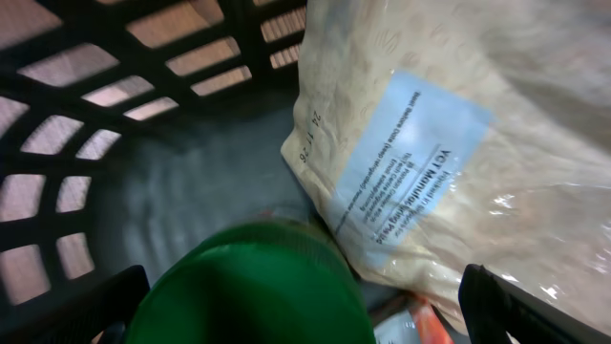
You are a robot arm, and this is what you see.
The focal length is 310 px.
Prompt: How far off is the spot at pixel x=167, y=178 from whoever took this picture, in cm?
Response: about 16 cm

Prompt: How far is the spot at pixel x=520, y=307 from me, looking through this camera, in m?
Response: about 0.07 m

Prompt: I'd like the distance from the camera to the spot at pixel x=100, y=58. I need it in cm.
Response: about 10 cm

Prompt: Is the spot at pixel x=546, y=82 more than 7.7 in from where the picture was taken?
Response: no

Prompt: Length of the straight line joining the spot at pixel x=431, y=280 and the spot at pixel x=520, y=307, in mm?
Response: about 60 mm

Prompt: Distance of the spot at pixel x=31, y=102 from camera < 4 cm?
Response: no

